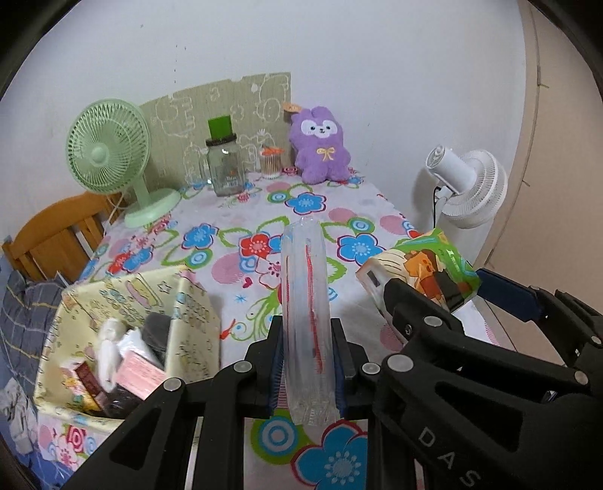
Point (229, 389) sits 66 millimetres from the camera.
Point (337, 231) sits 391 millimetres from the camera.
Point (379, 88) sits 514 millimetres from the camera.
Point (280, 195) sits 500 millimetres from the camera.
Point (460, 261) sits 126 millimetres from the camera.
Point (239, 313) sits 276 millimetres from the camera.
